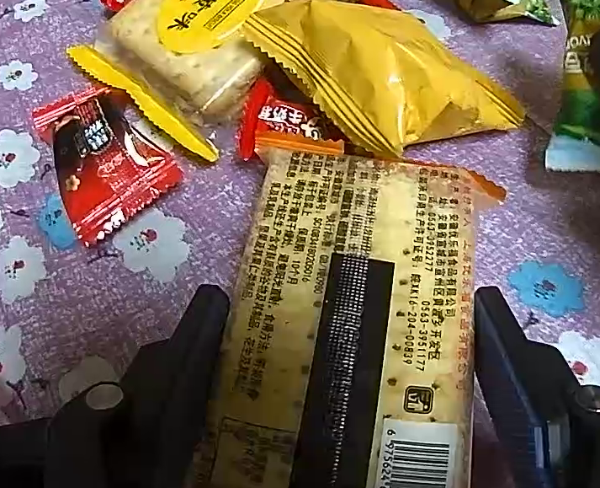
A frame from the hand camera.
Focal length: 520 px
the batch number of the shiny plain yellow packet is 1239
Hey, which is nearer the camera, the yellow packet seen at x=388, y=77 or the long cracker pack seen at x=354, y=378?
long cracker pack
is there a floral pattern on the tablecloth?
yes, there is
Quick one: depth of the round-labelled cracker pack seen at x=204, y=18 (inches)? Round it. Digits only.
7
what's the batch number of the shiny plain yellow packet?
it's 1239
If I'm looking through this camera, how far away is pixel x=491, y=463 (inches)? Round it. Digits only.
5
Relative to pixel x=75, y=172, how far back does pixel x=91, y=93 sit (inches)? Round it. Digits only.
1
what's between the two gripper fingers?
a clear-wrapped cracker pack
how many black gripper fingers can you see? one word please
two
